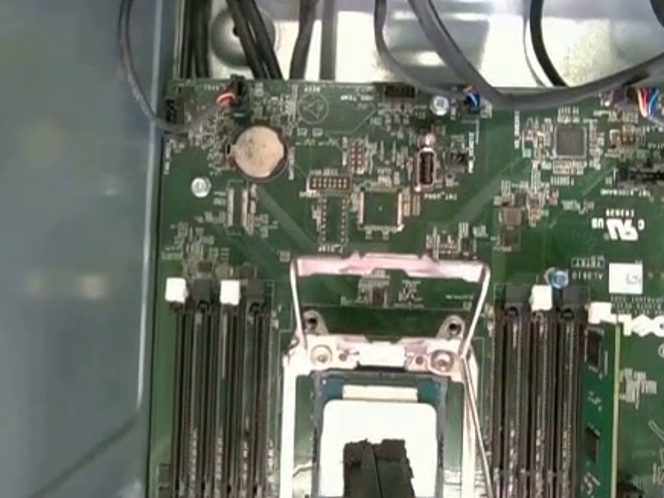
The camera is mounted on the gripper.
Prompt: Is the surface at <11, 142> in front of the surface at <355, 410>, as seen from the camera? Write 1 for yes and 0 for no.
Response: 1

Prompt: Is the surface at <46, 457> in front of the surface at <533, 395>, as seen from the camera? Write 1 for yes and 0 for no.
Response: 1

Prompt: What is the distance between the surface at <46, 457> and the surface at <331, 322>, measured point to point (cm)?
Response: 11 centimeters

